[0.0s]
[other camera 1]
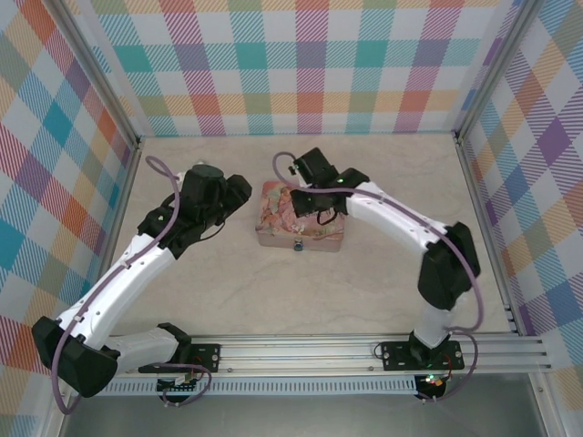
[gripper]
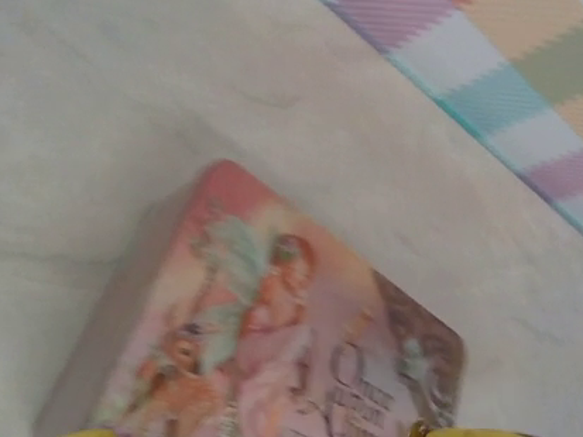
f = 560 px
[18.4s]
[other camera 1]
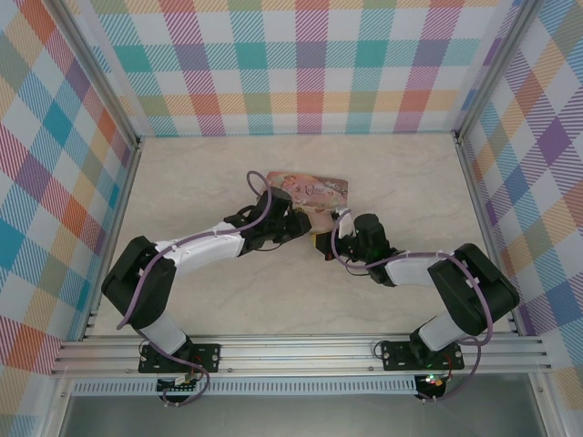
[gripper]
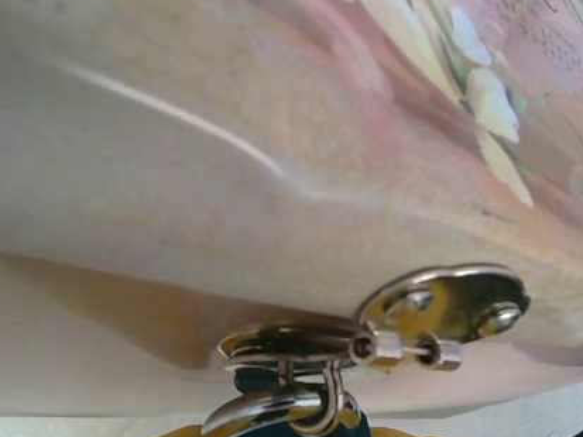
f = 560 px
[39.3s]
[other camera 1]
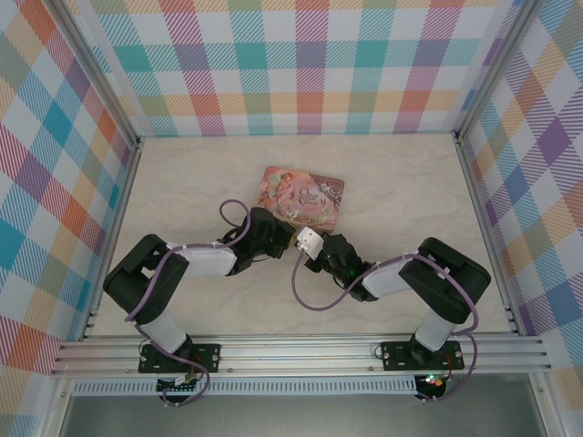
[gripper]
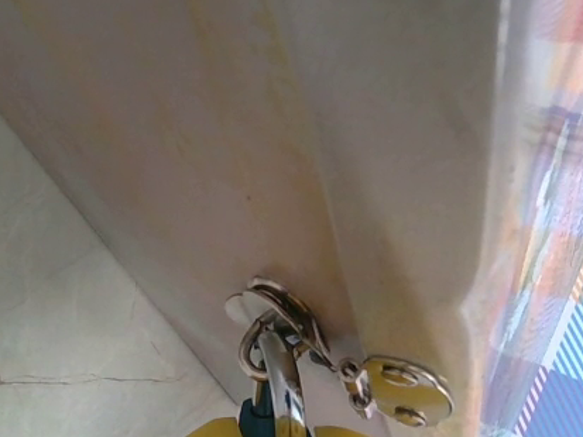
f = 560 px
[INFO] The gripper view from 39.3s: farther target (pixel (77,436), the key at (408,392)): pixel (77,436)
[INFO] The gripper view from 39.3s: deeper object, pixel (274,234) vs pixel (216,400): pixel (216,400)
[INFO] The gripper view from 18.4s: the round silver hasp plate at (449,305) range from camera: 6.0 centimetres
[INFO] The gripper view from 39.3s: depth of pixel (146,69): 6.8 centimetres
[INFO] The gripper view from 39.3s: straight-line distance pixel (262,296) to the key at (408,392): 2.9 centimetres
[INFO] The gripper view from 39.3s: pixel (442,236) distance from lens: 6.4 centimetres
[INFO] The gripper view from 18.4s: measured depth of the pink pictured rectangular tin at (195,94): 3.9 centimetres
